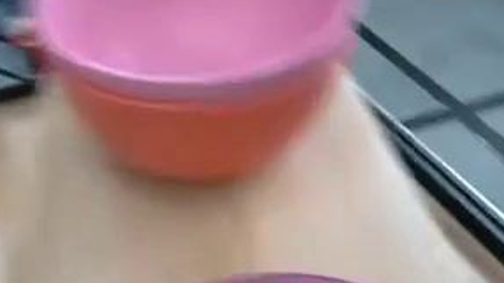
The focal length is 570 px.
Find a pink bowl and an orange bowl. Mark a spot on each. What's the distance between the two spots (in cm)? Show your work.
Pink bowl: at (194, 6), depth ≈ 31.5 cm
Orange bowl: at (180, 139), depth ≈ 23.6 cm
Offset in the image plane ≈ 8.6 cm
Depth offset = 31.5 − 23.6 = 7.9 cm
Straight-line distance = √(offset in the image plane² + depth offset²) = √(8.6² + 7.9²) = 11.7 cm
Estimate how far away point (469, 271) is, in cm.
44.3
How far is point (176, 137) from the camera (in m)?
0.235
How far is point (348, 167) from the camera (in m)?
0.309
